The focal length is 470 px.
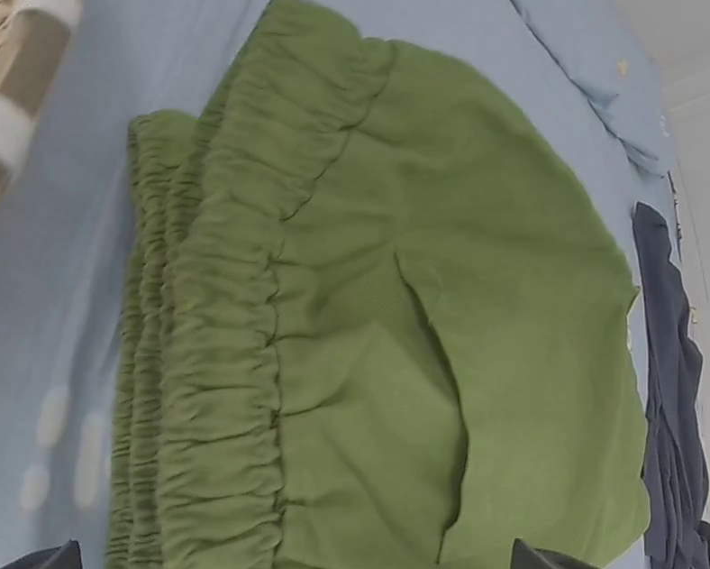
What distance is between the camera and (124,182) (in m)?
0.137

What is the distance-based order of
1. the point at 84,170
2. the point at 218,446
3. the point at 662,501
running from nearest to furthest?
1. the point at 218,446
2. the point at 84,170
3. the point at 662,501

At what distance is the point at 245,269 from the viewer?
0.350ft

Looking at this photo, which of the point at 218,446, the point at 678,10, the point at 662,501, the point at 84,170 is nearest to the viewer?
the point at 218,446

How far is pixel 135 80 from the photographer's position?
14.8cm

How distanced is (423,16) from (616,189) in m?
0.431

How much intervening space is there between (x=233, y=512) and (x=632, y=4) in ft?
6.371

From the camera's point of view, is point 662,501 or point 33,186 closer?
point 33,186

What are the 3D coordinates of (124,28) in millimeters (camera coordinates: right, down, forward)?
(-82, -97, 149)

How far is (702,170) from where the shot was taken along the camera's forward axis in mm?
1014

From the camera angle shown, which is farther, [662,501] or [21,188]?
[662,501]

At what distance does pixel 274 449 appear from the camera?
0.106m

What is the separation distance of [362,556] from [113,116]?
0.514 feet

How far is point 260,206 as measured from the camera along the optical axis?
0.108m

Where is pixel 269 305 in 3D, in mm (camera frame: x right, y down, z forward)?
(-21, 5, 112)

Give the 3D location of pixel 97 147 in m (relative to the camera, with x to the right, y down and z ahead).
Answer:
(-0.080, -0.045, 0.133)

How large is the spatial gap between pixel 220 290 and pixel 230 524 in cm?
5.3

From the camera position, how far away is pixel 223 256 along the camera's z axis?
4.07 inches

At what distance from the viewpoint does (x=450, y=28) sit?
1.146ft

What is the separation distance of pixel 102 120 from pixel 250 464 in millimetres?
118

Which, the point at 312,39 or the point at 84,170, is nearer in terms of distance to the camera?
the point at 312,39

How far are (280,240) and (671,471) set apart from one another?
0.629 meters

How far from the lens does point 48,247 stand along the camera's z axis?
0.115 meters
